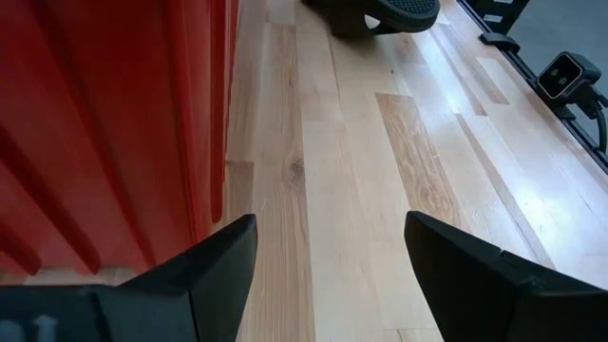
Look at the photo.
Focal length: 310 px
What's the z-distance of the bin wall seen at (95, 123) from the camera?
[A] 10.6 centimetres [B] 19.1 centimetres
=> A
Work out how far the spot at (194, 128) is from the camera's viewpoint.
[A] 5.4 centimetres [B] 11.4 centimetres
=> B
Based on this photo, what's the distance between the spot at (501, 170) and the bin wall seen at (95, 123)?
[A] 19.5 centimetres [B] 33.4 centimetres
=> B
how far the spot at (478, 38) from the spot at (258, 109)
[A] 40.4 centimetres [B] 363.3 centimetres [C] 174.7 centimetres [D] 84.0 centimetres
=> A
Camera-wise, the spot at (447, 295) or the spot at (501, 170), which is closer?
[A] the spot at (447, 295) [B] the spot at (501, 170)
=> A
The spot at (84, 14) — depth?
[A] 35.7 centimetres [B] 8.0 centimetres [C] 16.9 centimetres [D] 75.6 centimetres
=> B
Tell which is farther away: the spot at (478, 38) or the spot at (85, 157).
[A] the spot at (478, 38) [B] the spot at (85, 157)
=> A
